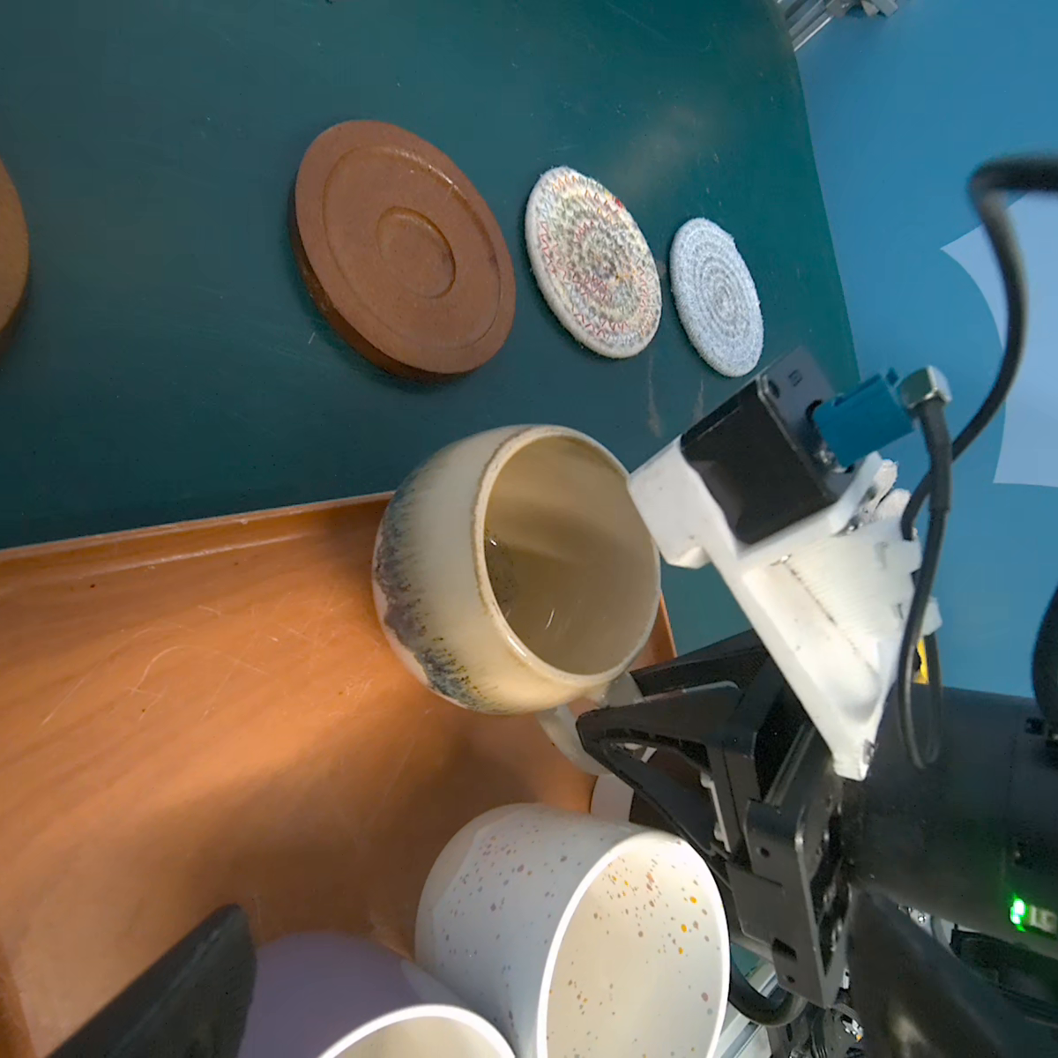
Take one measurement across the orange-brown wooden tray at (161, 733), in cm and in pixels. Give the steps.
True size ≈ 13.8 cm
Edges: (169, 525), (284, 933)
Apparent size = √((284 − 169)² + (933 − 525)²) = 424 px
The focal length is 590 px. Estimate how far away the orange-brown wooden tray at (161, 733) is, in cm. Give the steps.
Depth = focal length × true size / apparent size = 590 × 13.8 / 424 = 19.2 cm
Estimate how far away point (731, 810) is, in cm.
17.1
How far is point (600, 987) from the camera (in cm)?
24.3
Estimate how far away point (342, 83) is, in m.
0.266
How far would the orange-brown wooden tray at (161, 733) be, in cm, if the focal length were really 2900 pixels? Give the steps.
Depth = focal length × true size / apparent size = 2900 × 13.8 / 424 = 94.4 cm
